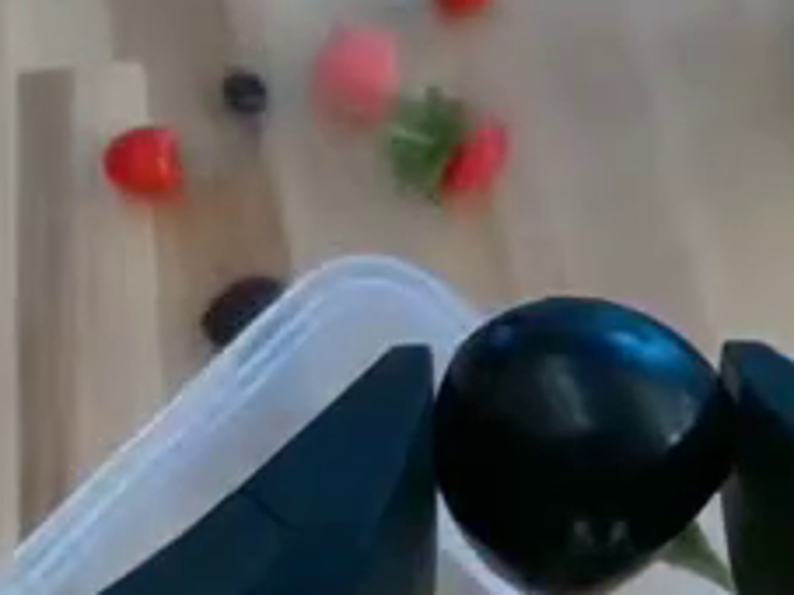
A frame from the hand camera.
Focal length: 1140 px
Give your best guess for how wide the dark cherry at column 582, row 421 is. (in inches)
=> about 0.9 in
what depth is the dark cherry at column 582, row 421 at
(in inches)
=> about 3.6 in
